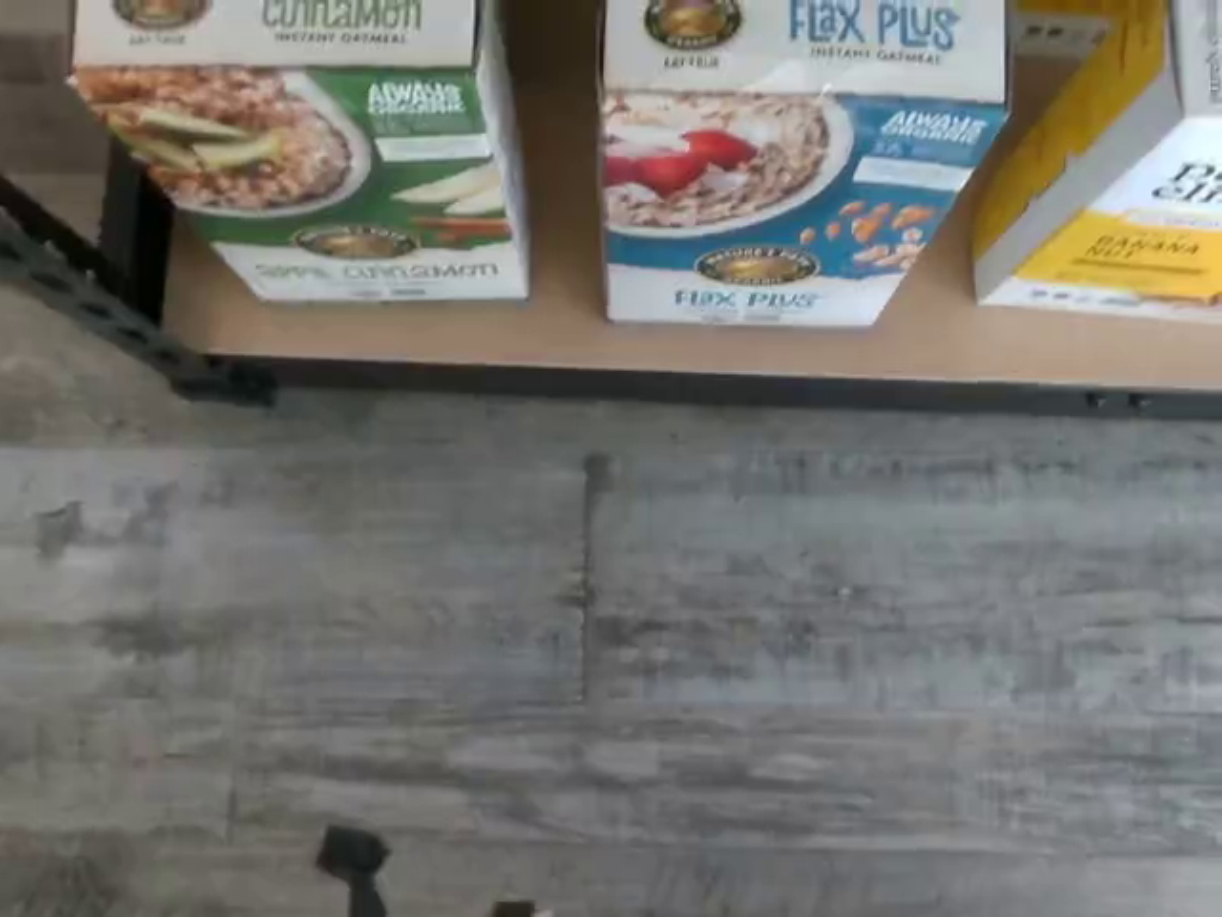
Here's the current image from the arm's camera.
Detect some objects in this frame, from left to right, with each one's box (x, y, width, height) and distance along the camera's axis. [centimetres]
1. green oatmeal box: [71, 0, 456, 302], 39.4 cm
2. blue oatmeal box: [603, 0, 405, 327], 39.2 cm
3. yellow cereal box: [974, 0, 248, 321], 42.0 cm

